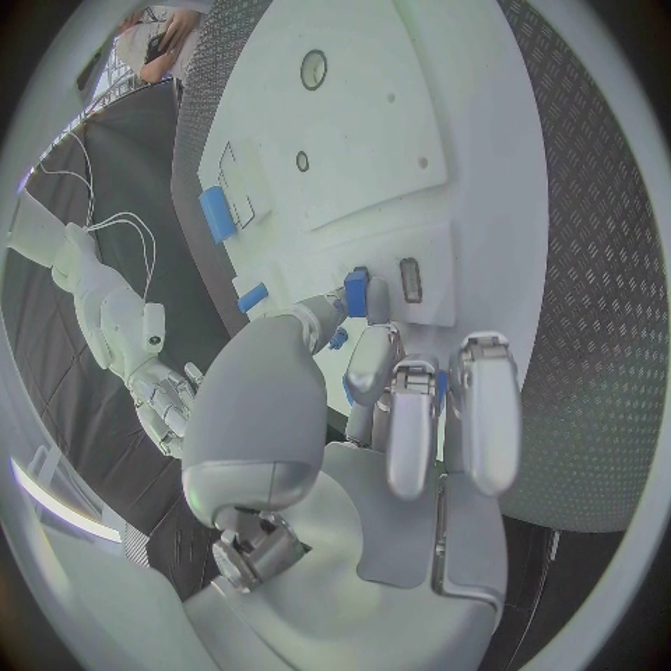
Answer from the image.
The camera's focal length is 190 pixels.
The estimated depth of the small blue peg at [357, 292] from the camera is 0.115 meters.
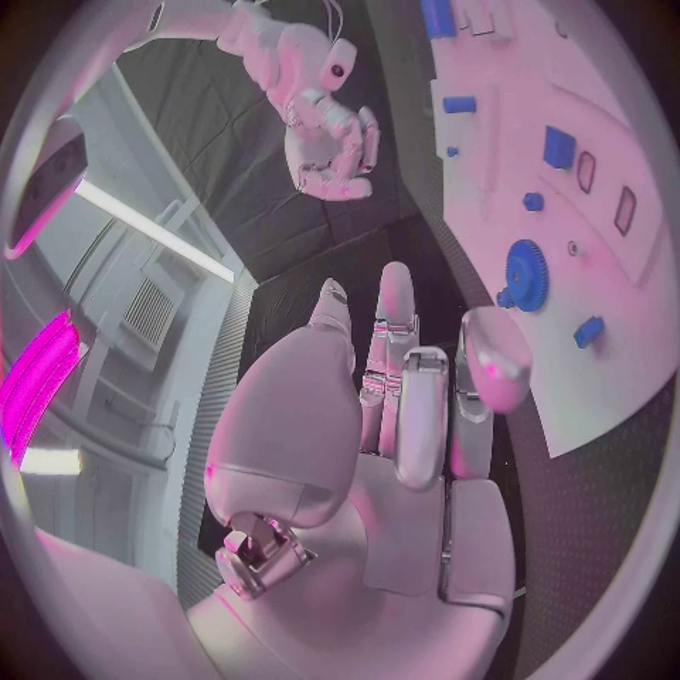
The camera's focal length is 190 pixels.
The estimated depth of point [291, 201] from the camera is 0.992 meters.
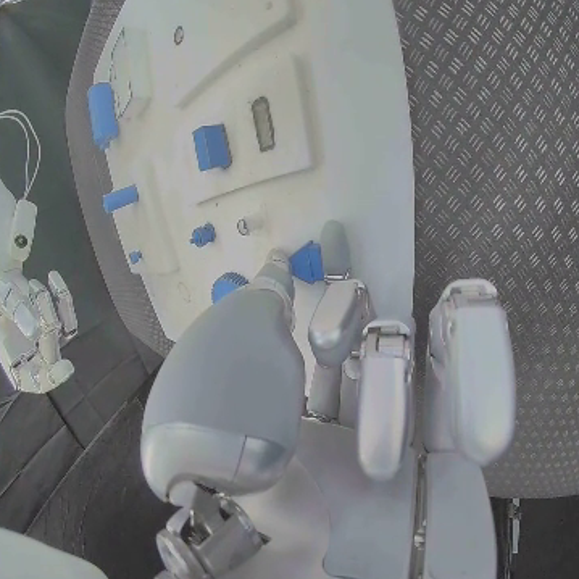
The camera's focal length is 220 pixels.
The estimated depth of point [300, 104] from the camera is 0.096 meters.
